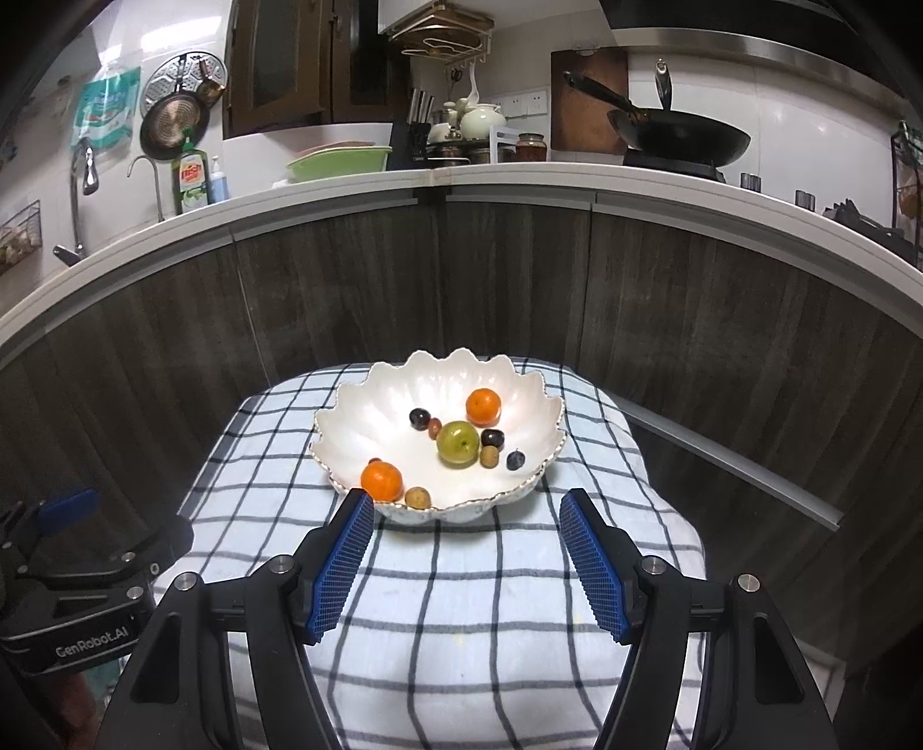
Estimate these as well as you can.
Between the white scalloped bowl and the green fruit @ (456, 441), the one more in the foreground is the green fruit.
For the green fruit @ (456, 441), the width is 4.6cm.
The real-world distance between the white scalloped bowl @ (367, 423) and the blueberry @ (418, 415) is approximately 6.9cm.
